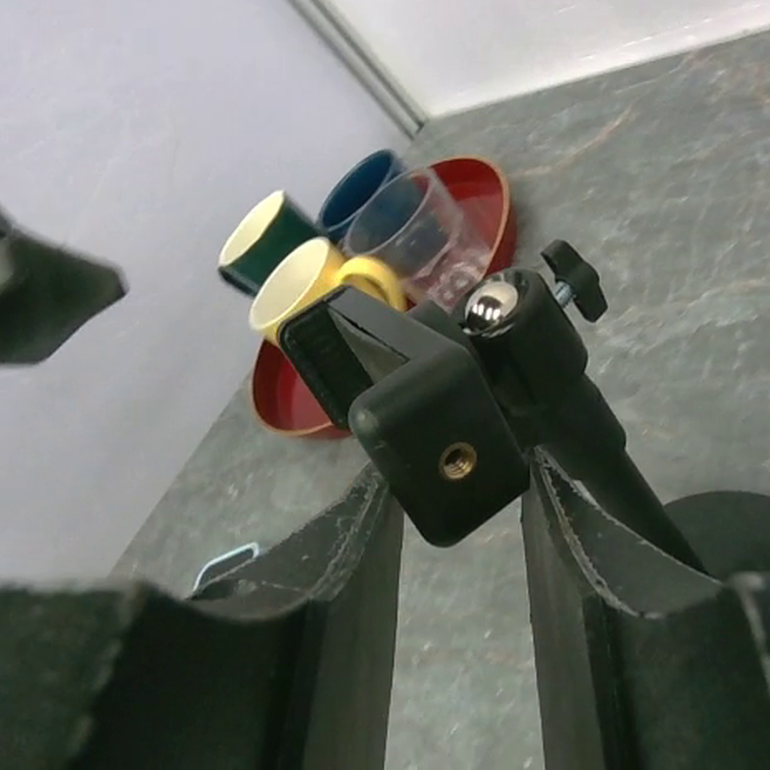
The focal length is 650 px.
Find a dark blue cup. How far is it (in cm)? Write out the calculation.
Position in the image: (375, 169)
Opposite edges: (324, 228), (392, 152)
Span in pixels = sqrt((392 - 324)**2 + (228 - 152)**2) = 102 px
Real span ~ 8.6 cm
Depth = focal length * real span / span in pixels = 650 * 8.6 / 102 = 54.8 cm
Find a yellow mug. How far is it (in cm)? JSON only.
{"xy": [317, 269], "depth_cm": 44.3}
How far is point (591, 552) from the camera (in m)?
0.09
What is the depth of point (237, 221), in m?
0.74
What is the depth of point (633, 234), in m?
0.43
